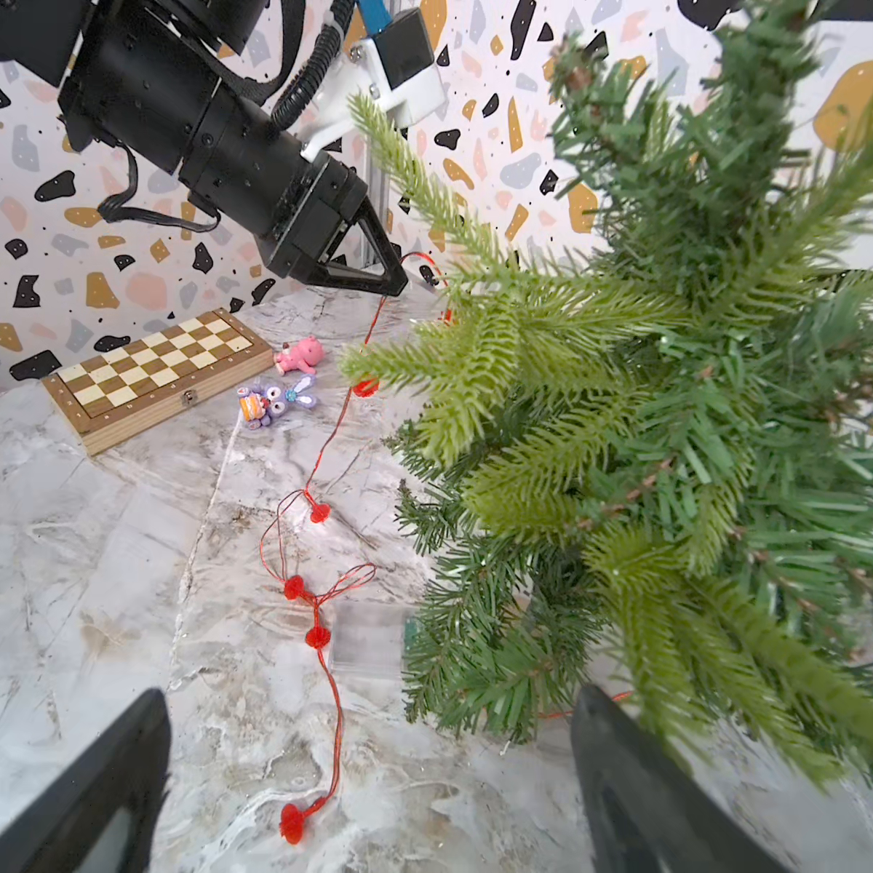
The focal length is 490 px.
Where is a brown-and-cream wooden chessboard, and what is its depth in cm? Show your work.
Pixel: (118, 392)
Opposite edges: (67, 417), (248, 329)
Size in pixels = √((248 − 67)² + (417 − 329)²) = 201 px
Real size ≈ 23.3 cm
Depth = focal length × real size / size in pixels = 490 × 23.3 / 201 = 56.8 cm
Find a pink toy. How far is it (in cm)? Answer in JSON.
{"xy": [303, 356], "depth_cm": 63.7}
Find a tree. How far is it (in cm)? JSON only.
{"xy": [656, 465], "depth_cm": 15.0}
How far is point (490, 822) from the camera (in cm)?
32.4
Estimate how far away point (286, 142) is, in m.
0.266
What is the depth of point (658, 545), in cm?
14.5
